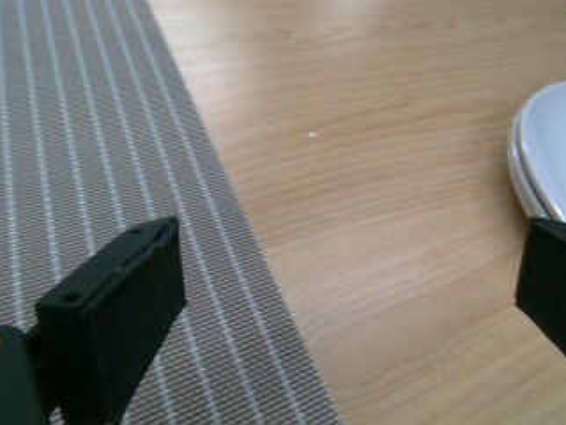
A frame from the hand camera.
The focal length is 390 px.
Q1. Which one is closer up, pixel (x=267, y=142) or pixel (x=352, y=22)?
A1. Pixel (x=267, y=142).

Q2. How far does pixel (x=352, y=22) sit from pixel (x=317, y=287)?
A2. 0.240 m.

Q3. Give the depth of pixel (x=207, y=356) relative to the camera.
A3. 0.140 m.

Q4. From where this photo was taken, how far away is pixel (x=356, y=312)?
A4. 0.157 m.

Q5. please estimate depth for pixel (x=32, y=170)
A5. 0.180 m.

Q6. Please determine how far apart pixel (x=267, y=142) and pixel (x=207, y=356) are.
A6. 0.116 m.

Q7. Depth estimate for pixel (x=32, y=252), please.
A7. 0.157 m.

